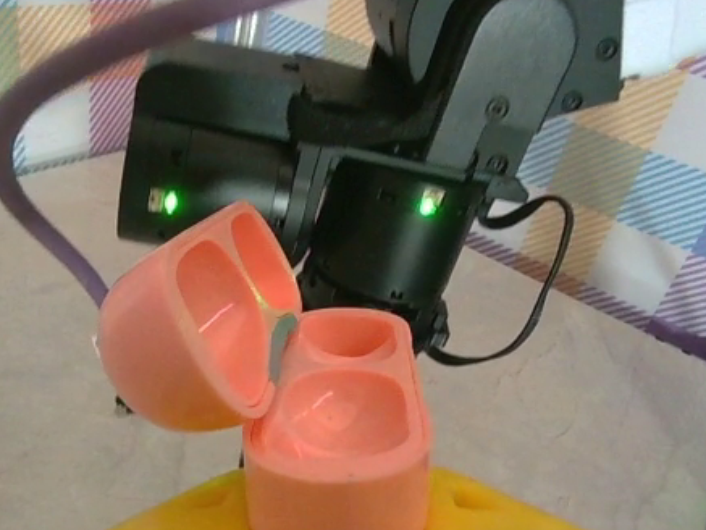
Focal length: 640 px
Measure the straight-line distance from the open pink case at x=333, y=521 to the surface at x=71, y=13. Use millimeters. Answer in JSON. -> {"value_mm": 732}
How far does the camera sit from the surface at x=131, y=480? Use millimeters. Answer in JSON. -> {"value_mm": 384}
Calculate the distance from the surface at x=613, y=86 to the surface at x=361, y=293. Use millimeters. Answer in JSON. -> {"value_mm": 106}
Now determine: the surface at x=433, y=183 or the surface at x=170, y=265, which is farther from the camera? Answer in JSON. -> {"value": "surface at x=433, y=183"}
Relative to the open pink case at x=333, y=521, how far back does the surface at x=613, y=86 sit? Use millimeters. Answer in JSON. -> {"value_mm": 129}
